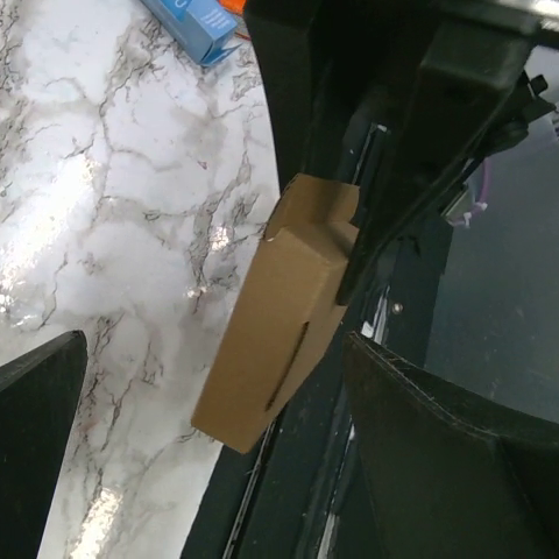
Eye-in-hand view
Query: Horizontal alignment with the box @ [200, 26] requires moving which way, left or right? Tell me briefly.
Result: My answer: left.
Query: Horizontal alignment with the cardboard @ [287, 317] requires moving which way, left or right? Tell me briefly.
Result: My answer: right.
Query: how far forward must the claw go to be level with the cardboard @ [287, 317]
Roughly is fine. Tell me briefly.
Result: Something like 14 mm.
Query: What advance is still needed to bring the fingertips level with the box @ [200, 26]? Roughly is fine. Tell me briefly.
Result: 326 mm along the approach axis.
